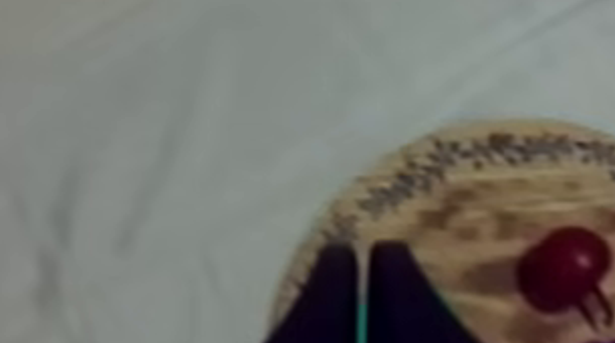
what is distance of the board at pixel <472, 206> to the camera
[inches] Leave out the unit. 20.2
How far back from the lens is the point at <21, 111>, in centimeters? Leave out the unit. 55.8
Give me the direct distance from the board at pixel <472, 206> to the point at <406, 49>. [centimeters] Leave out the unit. 13.5
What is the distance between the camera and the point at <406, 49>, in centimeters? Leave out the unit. 57.5
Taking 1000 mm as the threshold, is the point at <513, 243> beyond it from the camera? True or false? False.
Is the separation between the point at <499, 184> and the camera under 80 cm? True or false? True.
